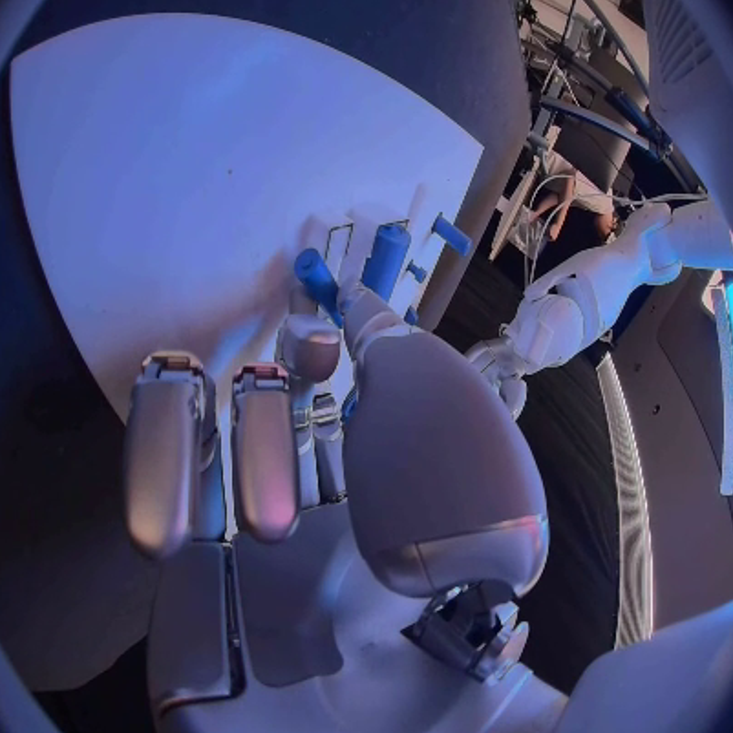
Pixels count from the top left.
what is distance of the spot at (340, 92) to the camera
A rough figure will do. 3 in.
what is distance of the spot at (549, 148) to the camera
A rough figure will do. 33 in.
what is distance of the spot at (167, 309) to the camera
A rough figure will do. 3 in.
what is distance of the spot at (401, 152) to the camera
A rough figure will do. 5 in.
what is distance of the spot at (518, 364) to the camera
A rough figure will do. 13 in.
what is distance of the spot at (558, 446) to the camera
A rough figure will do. 53 in.
